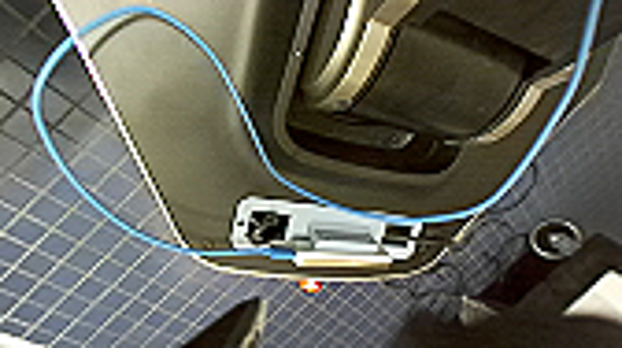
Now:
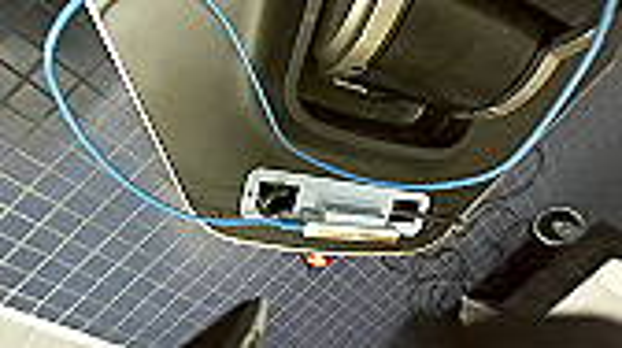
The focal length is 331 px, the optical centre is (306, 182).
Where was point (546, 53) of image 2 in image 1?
[528, 86]
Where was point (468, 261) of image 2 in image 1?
[466, 274]
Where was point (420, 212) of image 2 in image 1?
[412, 235]
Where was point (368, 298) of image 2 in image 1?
[366, 314]
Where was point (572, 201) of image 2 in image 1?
[567, 213]
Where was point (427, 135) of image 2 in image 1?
[416, 160]
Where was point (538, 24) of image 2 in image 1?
[519, 57]
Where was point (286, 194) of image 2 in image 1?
[278, 223]
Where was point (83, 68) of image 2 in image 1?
[77, 94]
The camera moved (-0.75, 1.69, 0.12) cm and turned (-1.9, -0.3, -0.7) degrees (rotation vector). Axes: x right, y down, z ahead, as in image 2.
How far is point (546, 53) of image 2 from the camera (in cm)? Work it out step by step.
Match in image 1: (528, 86)
Lens distortion: small
Without the rotation = (528, 86) rotated by (1.9, 0.3, 0.7) degrees = (534, 76)
Disparity in y = 76 - 53 = 23 px
Pixels from centre = 76 - 182 = -106 px
Depth = (focal length * move down - pixels from centre * move ahead) / disparity = (331 * 1.69 - (-106) * 0.12) / 23 = (559.39 - (-12.72)) / 23 = 572.11 / 23 = 24.9 cm
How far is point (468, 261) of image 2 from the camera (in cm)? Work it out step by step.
Match in image 1: (466, 274)
Lens distortion: small
Without the rotation = (466, 274) rotated by (1.9, 0.3, 0.7) degrees = (466, 264)
Disparity in y = 264 - 261 = 3 px, too small to triangulate
Depth: about 105.5 cm
